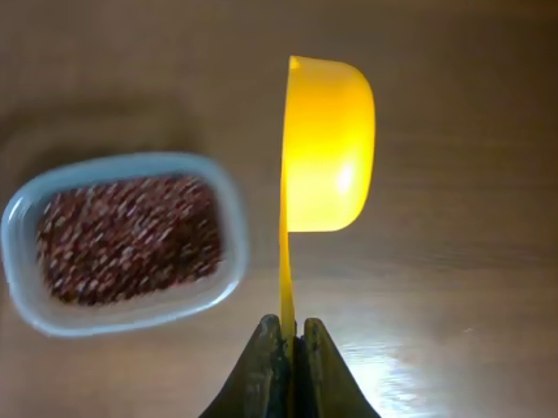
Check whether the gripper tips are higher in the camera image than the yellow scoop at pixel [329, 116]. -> no
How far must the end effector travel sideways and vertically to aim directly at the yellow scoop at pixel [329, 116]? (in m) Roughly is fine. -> 0.01 m right, 0.04 m up
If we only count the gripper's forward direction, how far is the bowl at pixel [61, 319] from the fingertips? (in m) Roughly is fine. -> 0.15 m
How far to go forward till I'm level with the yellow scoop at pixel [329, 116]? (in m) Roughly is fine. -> 0.05 m
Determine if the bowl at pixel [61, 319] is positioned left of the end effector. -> yes
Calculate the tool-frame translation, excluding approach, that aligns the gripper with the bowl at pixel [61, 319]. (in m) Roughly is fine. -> 0.17 m left, 0.14 m down
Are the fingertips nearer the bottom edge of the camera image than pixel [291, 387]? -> no
